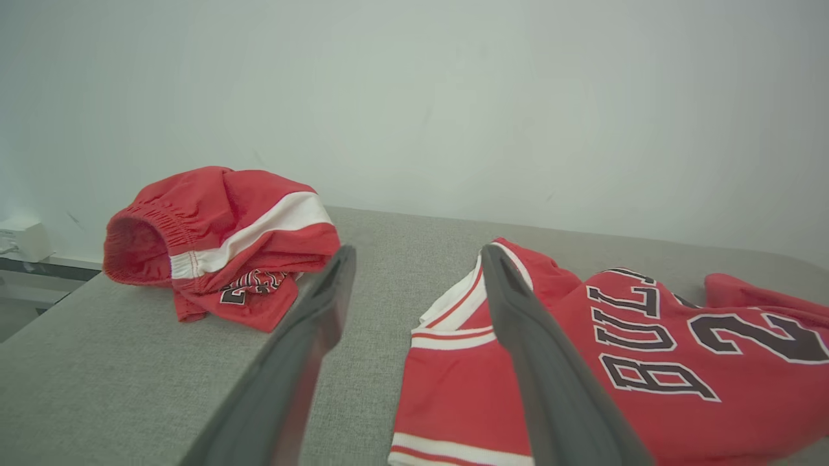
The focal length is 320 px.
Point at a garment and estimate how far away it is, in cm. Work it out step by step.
Position in the image: (223, 230)
Opposite edges: (213, 313), (230, 169)
Apparent size = √((230 − 213)² + (313 − 169)²) = 145 px
True size ≈ 11.9 cm
Distance from the camera = focal length × true size ÷ apparent size = 320 × 11.9 ÷ 145 = 26.3 cm
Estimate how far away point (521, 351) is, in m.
0.078
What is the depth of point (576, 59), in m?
0.527
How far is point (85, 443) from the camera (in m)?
0.170
